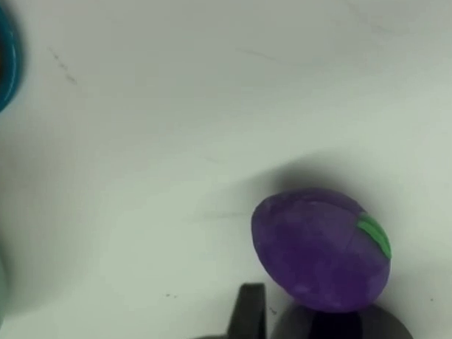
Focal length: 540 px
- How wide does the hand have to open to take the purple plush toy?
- 0.087 m
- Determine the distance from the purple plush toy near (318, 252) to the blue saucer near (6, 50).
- 0.225 m
